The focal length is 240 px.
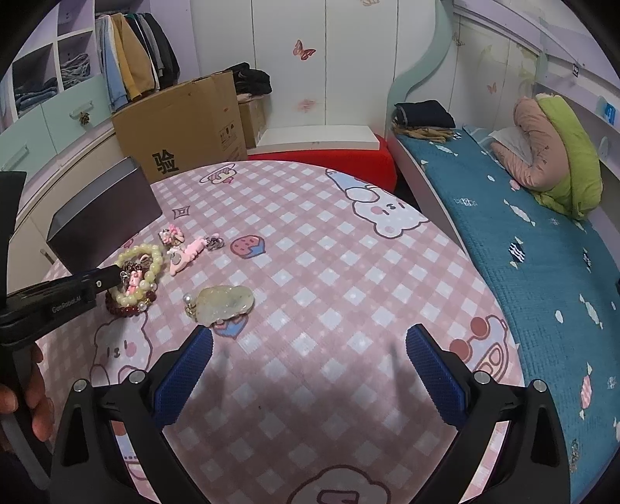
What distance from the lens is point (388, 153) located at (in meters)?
1.122

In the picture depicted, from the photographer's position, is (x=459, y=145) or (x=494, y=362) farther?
(x=459, y=145)

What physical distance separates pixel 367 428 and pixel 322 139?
1.254 m

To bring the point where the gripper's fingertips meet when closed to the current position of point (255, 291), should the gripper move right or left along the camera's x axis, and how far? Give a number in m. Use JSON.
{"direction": "left", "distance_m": 0.041}

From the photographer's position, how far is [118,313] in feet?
0.506

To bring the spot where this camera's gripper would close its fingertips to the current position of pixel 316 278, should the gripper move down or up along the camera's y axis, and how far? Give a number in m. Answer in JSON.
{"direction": "up", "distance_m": 0.023}

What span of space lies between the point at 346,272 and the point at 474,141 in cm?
156.7

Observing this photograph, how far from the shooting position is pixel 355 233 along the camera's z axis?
20.3 centimetres

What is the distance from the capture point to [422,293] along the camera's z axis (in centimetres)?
15.9

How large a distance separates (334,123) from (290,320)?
4.799ft

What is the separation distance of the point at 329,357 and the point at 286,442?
58 mm

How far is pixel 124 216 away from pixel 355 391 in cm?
27.7

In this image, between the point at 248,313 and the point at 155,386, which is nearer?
the point at 155,386

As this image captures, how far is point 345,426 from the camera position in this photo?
4.19 inches

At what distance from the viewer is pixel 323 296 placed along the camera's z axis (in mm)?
163

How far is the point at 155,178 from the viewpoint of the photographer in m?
0.798

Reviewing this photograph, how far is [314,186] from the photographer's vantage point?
0.255 meters

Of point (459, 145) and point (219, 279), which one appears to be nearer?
point (219, 279)

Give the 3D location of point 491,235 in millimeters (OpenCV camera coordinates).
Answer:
(559, -75, 587)

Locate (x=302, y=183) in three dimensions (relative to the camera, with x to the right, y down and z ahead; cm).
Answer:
(-1.0, -8.5, 25.9)

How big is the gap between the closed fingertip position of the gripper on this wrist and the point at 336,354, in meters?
0.025

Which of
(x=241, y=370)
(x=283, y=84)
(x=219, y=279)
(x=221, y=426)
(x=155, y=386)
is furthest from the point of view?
(x=283, y=84)

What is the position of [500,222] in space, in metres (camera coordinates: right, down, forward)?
(0.652, -0.128, 0.629)

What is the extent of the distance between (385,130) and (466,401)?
156.9 centimetres

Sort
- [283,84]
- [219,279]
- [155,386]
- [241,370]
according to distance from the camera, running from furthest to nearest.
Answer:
[283,84] > [219,279] > [241,370] > [155,386]

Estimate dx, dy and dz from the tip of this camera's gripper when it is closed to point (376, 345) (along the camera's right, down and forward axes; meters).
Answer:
(0.039, 0.016, 0.008)

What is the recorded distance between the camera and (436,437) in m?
0.094
